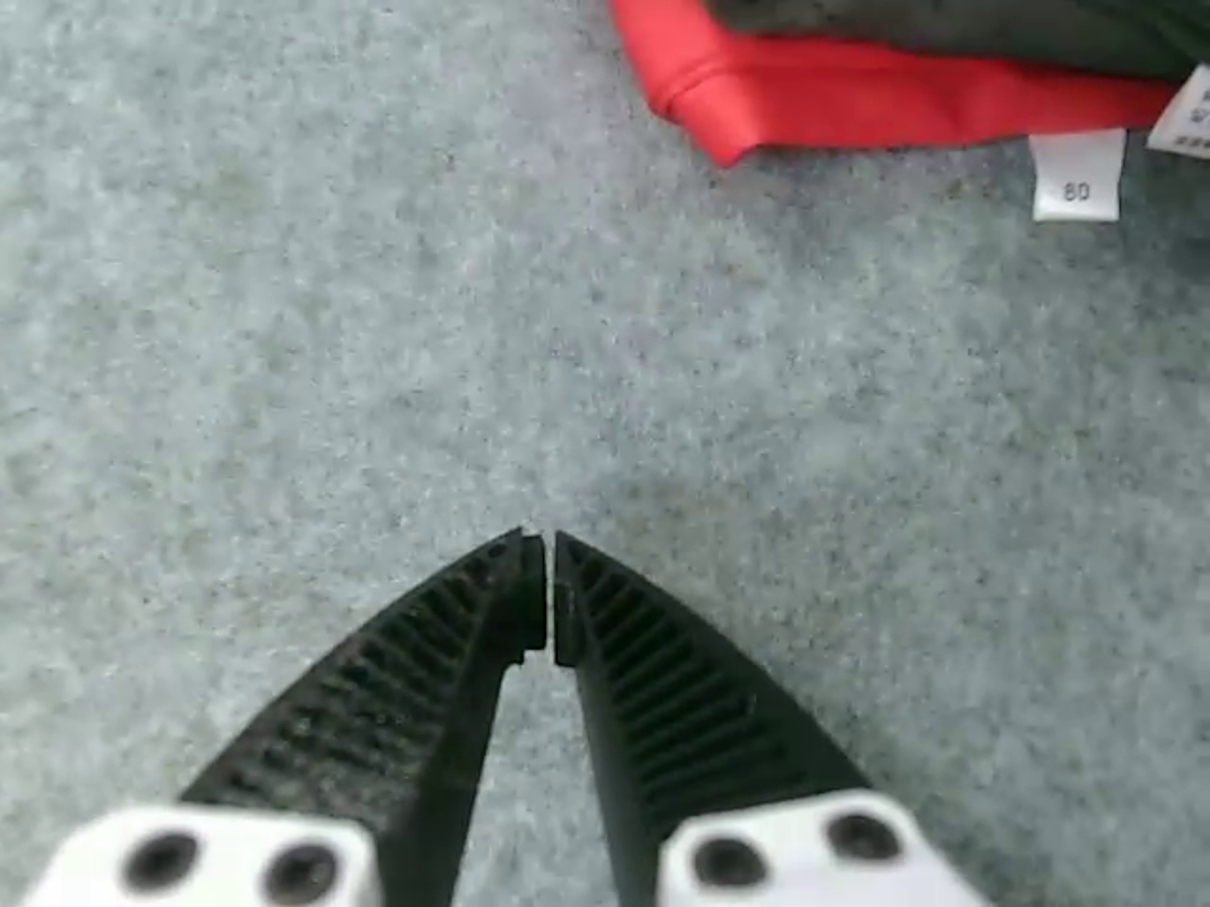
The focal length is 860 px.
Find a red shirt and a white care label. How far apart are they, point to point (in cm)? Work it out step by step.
Red shirt: at (853, 85), depth ≈ 12.8 cm
White care label: at (1078, 172), depth ≈ 13.7 cm
Gap across the image ≈ 4.0 cm
Depth gap = 13.7 - 12.8 = 0.9 cm
Distance = sqrt(gap across the image^2 + depth gap^2) = sqrt(4.0^2 + 0.9^2) = 4.1 cm
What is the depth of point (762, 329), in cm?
14.0
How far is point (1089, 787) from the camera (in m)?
0.126
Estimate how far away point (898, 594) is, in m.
0.132
